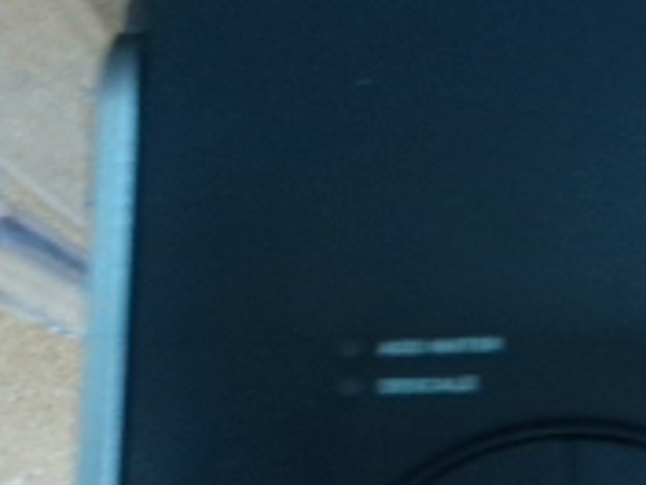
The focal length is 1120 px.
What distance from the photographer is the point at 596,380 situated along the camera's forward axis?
0.136 meters

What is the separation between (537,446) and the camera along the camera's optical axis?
13.4cm

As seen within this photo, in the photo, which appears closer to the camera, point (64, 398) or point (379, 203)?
point (379, 203)

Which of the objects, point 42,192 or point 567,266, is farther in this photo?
point 42,192

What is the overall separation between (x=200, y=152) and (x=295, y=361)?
30mm

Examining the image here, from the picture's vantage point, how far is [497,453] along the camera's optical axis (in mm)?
135

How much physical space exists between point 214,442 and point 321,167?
0.122ft

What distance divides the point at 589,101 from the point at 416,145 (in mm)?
24

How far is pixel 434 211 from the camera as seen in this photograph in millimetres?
144

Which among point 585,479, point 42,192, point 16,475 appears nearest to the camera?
point 585,479

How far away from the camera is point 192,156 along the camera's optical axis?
149 mm

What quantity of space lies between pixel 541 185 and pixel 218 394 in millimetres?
49

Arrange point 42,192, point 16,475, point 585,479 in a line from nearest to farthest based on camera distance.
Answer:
point 585,479, point 42,192, point 16,475

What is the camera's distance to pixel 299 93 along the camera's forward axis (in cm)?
14.9

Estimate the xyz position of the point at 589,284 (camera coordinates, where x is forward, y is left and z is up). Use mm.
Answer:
(140, -34, -5)

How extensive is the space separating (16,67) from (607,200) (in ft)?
0.364

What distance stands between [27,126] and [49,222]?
20mm

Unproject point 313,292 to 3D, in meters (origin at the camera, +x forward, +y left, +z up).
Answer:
(0.143, 0.001, -0.006)

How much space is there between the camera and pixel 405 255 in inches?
5.62

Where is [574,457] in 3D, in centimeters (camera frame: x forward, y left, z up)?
(13.4, -3.0, -2.6)

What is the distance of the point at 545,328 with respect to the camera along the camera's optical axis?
139 mm

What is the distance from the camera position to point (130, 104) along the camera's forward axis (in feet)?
0.497

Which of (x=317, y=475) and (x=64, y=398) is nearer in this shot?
(x=317, y=475)
